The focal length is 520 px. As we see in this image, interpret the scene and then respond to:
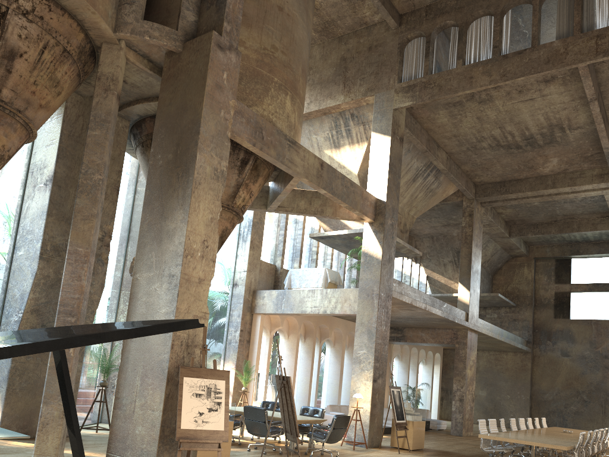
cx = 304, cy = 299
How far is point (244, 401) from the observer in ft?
49.7

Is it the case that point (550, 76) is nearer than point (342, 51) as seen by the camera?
Yes

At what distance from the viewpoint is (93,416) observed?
1450 inches

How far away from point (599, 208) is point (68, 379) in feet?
78.7

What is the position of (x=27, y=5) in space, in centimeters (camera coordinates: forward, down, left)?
(701, -394, 371)

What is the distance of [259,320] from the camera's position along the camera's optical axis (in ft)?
52.5

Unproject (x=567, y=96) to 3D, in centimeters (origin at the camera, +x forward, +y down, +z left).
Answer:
(1355, -525, -681)

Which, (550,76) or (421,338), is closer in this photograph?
(550,76)

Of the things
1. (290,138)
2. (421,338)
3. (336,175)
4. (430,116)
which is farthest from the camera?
(421,338)

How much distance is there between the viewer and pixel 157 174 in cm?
793

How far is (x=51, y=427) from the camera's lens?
7244mm

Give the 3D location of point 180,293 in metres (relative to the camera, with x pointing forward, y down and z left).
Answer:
(7.19, -0.08, 1.71)

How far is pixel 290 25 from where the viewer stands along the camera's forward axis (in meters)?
10.8

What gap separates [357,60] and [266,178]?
5732 millimetres

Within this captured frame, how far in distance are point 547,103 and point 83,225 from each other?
12285 millimetres

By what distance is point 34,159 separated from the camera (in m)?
9.92

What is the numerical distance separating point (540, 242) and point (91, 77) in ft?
76.3

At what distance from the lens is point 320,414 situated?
11843 mm

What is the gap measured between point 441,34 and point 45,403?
55.5 ft

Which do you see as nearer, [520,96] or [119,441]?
[119,441]

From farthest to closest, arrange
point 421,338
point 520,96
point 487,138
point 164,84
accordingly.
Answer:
1. point 421,338
2. point 487,138
3. point 520,96
4. point 164,84

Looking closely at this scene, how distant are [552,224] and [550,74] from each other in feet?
38.8

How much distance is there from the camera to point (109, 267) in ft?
152
